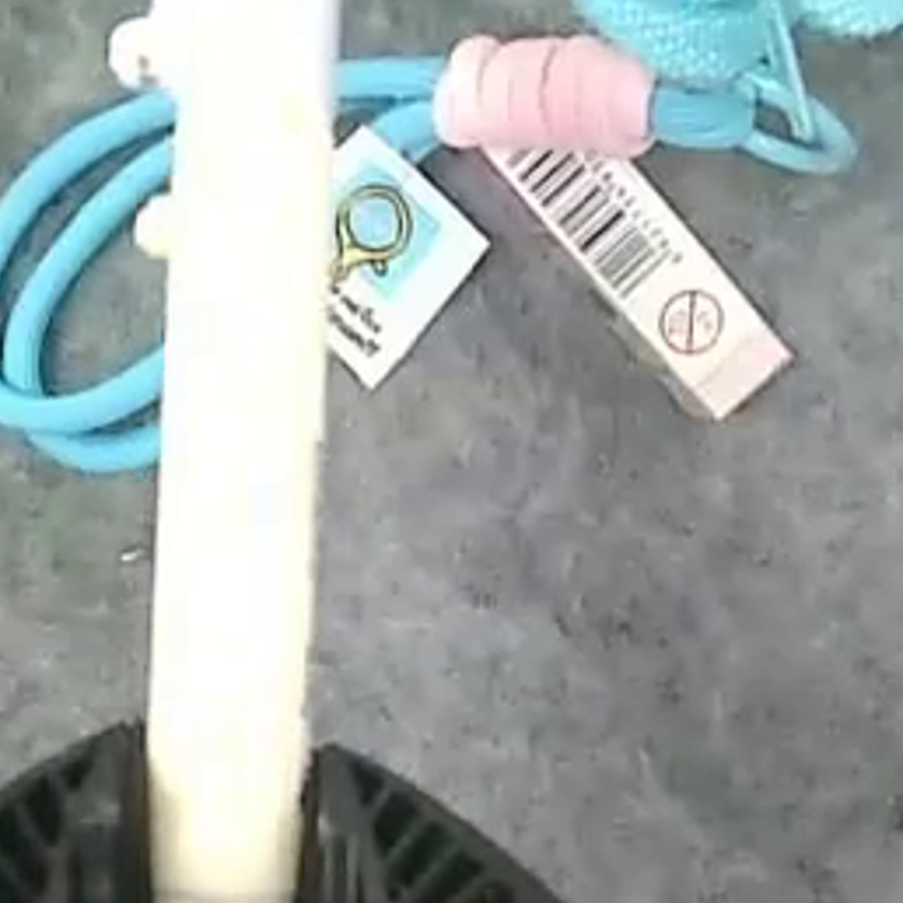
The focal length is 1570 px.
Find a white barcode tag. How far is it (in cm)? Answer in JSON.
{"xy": [649, 267], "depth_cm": 24.1}
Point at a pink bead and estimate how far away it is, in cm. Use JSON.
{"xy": [540, 92], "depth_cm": 22.6}
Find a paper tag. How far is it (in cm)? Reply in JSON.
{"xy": [411, 243], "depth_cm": 24.6}
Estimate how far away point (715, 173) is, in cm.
25.5
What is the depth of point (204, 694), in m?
0.128
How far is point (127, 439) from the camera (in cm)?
24.3
